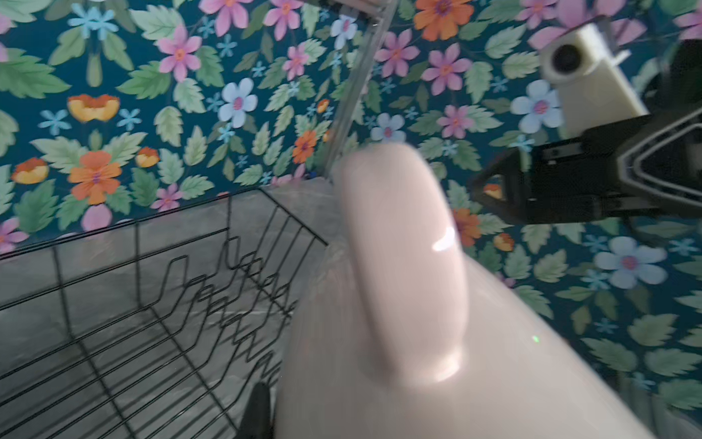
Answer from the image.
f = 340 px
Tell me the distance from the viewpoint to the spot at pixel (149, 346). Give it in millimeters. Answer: 366 millimeters.
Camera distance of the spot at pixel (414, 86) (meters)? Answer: 0.802 meters.
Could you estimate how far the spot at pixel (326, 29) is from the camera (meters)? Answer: 0.681 meters.
